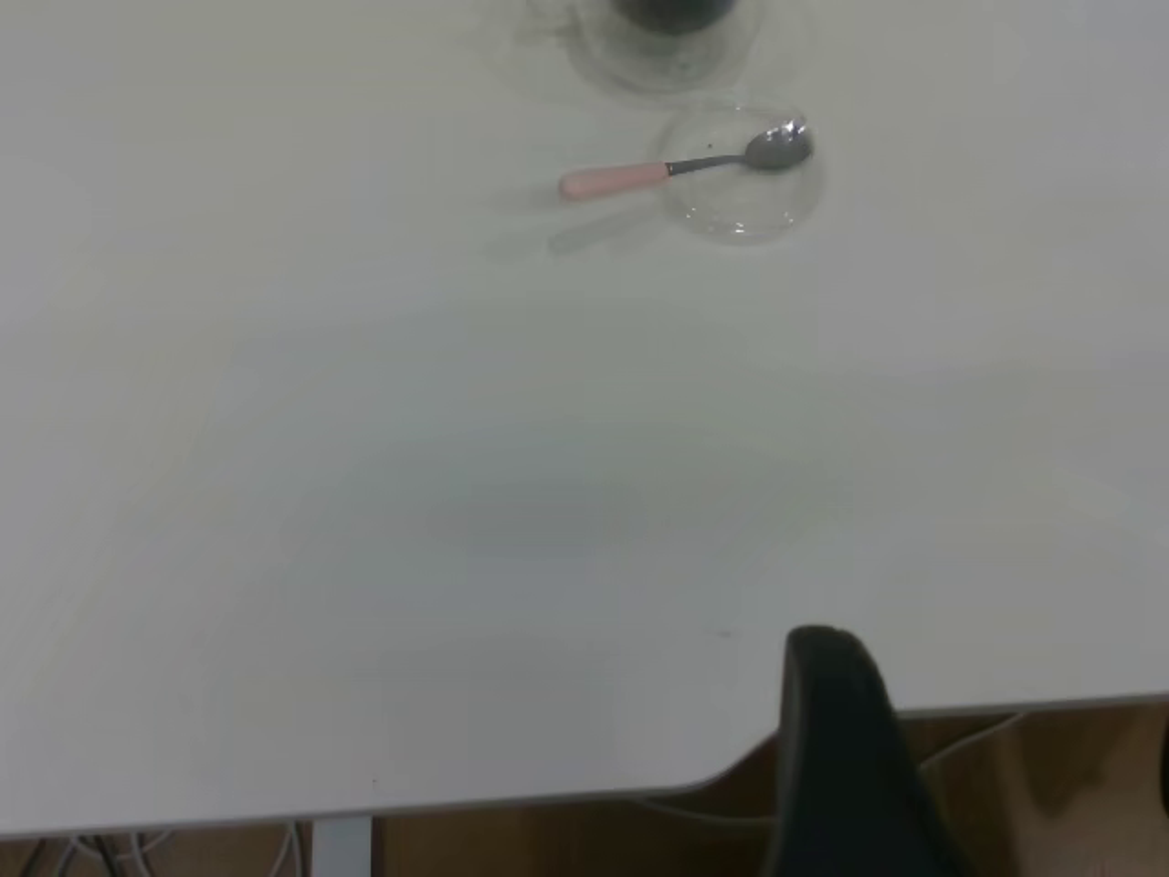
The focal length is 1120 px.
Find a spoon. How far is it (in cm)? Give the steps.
Location: (780, 147)
Edge pixels: (565, 198), (812, 139)
Size in pixels = √((812 − 565)² + (198 − 139)²) = 254 px
Physical size ≈ 13.6 cm
Depth = focal length × physical size / size in pixels = 1120 × 13.6 / 254 = 60.0 cm
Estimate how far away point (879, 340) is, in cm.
54.7
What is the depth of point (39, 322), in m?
0.53
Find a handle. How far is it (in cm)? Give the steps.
Location: (603, 181)
Edge pixels: (559, 189), (667, 171)
Size in pixels = √((667 − 559)² + (189 − 171)²) = 109 px
Physical size ≈ 5.8 cm
Depth = focal length × physical size / size in pixels = 1120 × 5.8 / 109 = 59.6 cm
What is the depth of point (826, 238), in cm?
57.2
